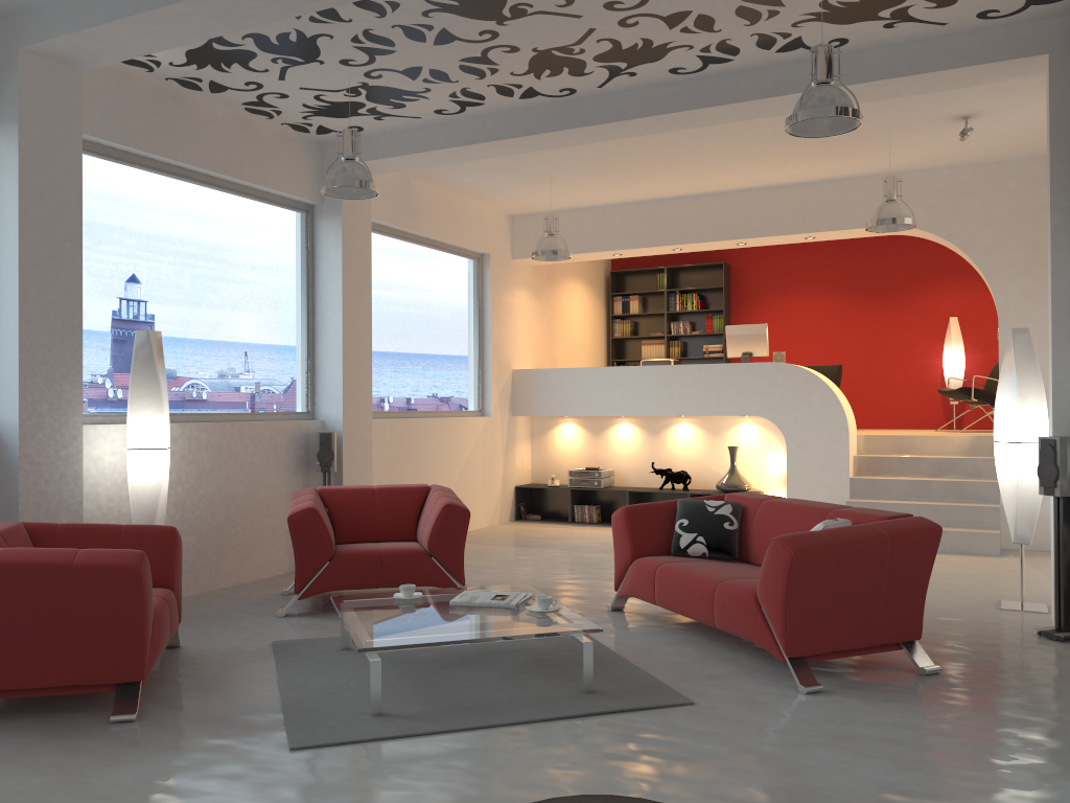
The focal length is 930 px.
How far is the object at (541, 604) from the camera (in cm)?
453.7
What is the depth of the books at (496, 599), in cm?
474.9
